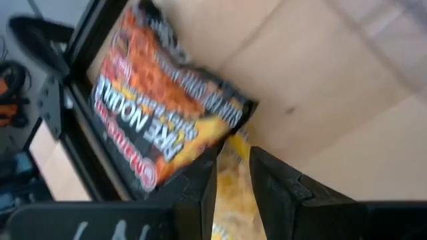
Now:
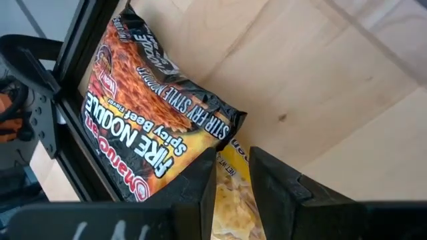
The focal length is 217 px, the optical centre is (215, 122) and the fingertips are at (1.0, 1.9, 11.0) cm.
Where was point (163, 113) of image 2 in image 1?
[177, 98]
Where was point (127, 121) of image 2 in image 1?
[139, 105]
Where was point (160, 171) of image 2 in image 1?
[169, 156]
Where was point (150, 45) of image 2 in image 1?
[166, 33]
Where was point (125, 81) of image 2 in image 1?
[141, 65]
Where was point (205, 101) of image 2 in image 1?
[220, 88]
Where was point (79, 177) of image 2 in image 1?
[83, 160]
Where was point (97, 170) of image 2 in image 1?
[102, 155]
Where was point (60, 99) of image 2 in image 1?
[69, 81]
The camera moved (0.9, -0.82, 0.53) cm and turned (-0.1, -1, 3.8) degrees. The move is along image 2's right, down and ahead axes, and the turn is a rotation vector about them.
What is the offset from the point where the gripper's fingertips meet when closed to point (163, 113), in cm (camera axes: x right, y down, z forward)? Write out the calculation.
Same point in image 1: (177, 98)
Lens distortion: small
Without the rotation = (177, 98) rotated by (0.1, 1, -3.8) degrees = (179, 100)
Disparity in x = 179 - 163 = 16 px
Pixels from centre = 179 - 215 = -36 px
Depth = (focal length * move right - pixels from centre * move ahead) / disparity = (217 * 0.9 - (-36) * 0.53) / 16 = (195.3 - (-19.08)) / 16 = 214.38 / 16 = 13.4 cm
Right of the camera = (x - centre x) * depth / focal length = (163 - 215) * 13.4 / 217 = -3.2 cm
Down from the camera = (y - centre y) * depth / focal length = (113 - 122) * 13.4 / 217 = -0.6 cm
Offset = (right, down, depth) - fingertips = (-3.2, -0.6, 13.4) - (1.0, 1.9, 11.0) = (-4.2, -2.5, 2.4) cm
Between the fingers? no
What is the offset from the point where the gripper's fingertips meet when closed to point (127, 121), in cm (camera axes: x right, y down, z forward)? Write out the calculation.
Same point in image 1: (139, 105)
Lens distortion: small
Without the rotation = (139, 105) rotated by (0.1, 1, -3.8) degrees = (142, 110)
Disparity in x = 142 - 127 = 15 px
Pixels from centre = 142 - 215 = -73 px
Depth = (focal length * move right - pixels from centre * move ahead) / disparity = (217 * 0.9 - (-73) * 0.53) / 15 = (195.3 - (-38.69)) / 15 = 233.99 / 15 = 15.6 cm
Right of the camera = (x - centre x) * depth / focal length = (127 - 215) * 15.6 / 217 = -6.3 cm
Down from the camera = (y - centre y) * depth / focal length = (121 - 122) * 15.6 / 217 = -0.1 cm
Offset = (right, down, depth) - fingertips = (-6.3, -0.1, 15.6) - (1.0, 1.9, 11.0) = (-7.3, -2.0, 4.6) cm
Between the fingers? no
